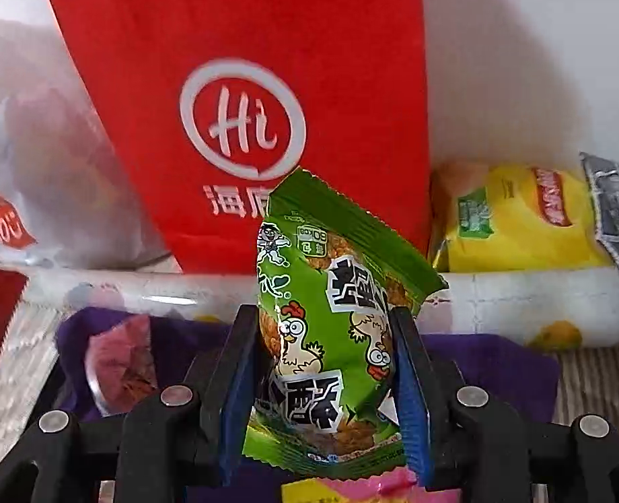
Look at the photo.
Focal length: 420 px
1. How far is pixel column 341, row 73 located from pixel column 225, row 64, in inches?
2.6 inches or so.
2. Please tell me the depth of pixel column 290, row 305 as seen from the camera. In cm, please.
It's about 10.4 centimetres away.
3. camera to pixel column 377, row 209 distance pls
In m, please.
Its depth is about 0.266 metres.
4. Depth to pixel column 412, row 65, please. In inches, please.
Pixel column 412, row 65 sits about 7.2 inches away.
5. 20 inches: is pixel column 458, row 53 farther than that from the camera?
no
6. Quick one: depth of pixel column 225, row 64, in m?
Somewhere near 0.212 metres.
